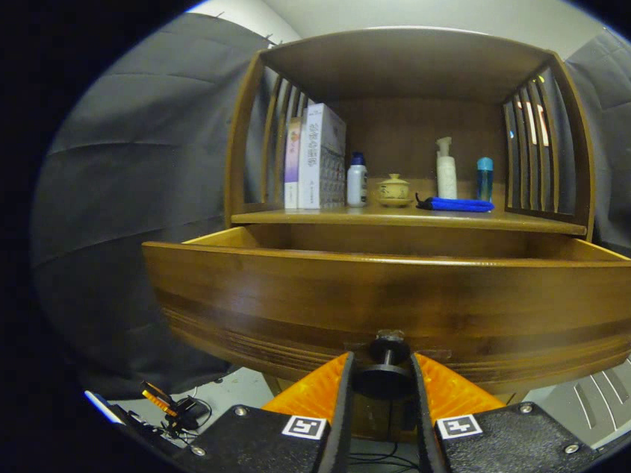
Guess how far the small dark round drawer knob located at [385, 381] is from the lens. 10.4 cm
Guess how far the slatted side panels located at [532, 144] is from the lens. 32.1 cm
Guess how far the blue cap located at [358, 160] is from the lens. 49.8 cm
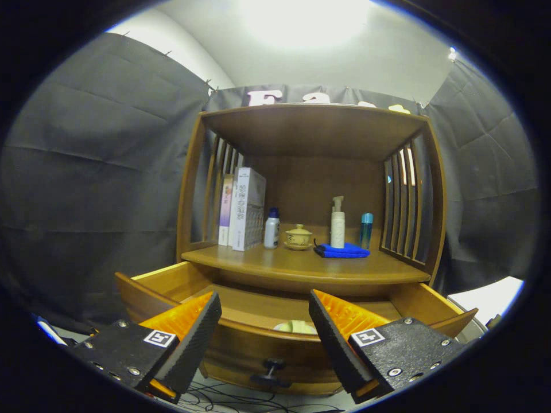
Guess how far the countertop located at [305, 265] is from the lens. 37.1 cm
Guess how far the cabinet located at [313, 195] is from the lens. 65.9 cm
Guess how far the open drawer located at [259, 335] is from the lens. 14.8 cm
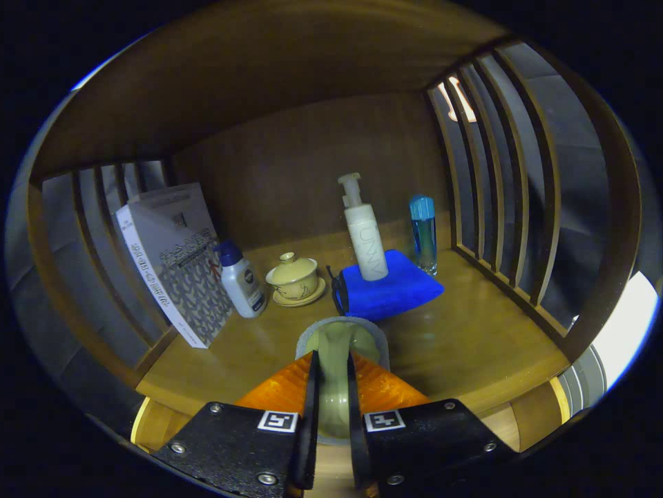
Guess how far the folded blue cloth located at [390, 290] is from the lens. 29.0 cm
Guess how far the spot at [203, 308] is from the lens. 28.1 cm
Guess how far the glossy wooden countertop located at [469, 346] is from the lens. 18.4 cm
